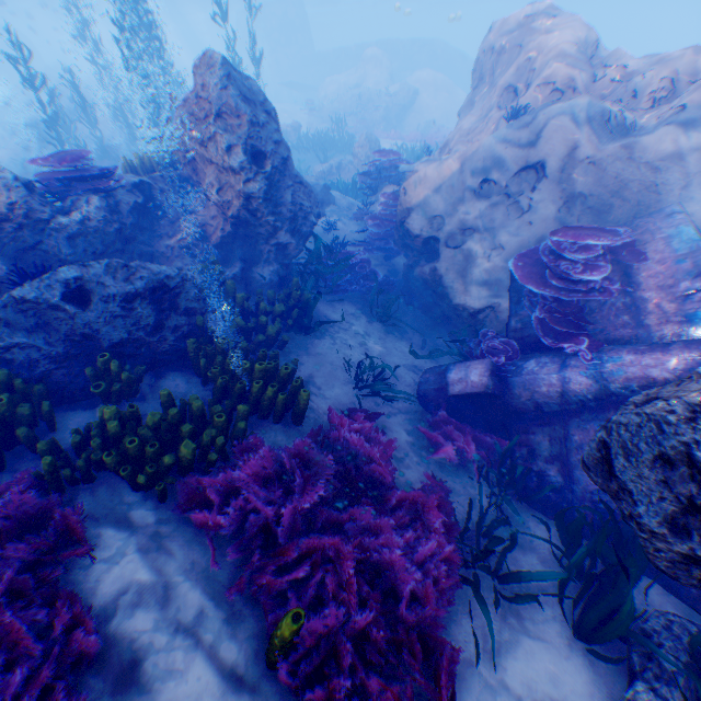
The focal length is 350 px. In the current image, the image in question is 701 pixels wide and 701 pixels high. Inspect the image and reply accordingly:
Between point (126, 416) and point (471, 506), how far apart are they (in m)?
4.73

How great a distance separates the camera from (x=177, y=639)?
275 centimetres

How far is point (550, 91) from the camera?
28.7 feet

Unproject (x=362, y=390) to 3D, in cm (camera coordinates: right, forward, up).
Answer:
(21, 648, -74)

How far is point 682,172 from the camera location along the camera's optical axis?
18.7 feet

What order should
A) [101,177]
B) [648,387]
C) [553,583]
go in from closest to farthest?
[553,583], [648,387], [101,177]

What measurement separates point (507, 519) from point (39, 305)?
22.1ft

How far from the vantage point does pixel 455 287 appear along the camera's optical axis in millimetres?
7348

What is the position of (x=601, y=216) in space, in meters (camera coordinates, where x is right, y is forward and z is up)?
(4.82, 6.72, 2.57)

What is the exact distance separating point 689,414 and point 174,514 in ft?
15.4

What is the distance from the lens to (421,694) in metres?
2.75

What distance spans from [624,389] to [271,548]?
4729 mm

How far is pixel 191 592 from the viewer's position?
10.0 ft

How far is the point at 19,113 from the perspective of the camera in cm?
3828

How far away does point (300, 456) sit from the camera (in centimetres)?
405

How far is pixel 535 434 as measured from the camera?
5.32 metres

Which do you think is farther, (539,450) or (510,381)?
(510,381)

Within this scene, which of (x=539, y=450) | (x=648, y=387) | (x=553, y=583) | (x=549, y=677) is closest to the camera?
(x=549, y=677)

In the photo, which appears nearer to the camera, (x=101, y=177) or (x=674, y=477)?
(x=674, y=477)

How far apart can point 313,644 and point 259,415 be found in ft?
9.81

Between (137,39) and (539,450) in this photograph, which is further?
(137,39)

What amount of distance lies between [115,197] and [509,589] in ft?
29.9

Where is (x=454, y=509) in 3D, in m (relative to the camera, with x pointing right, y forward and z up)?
(1.47, 4.97, -2.26)
